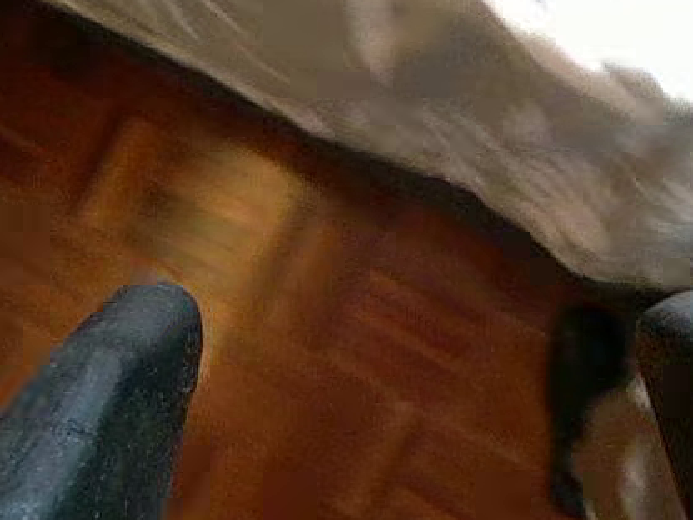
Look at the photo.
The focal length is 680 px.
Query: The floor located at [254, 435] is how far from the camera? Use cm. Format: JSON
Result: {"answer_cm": 71.0}
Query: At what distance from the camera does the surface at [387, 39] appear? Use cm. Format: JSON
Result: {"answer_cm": 29.2}
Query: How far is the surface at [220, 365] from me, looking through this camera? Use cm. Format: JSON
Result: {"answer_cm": 72.0}
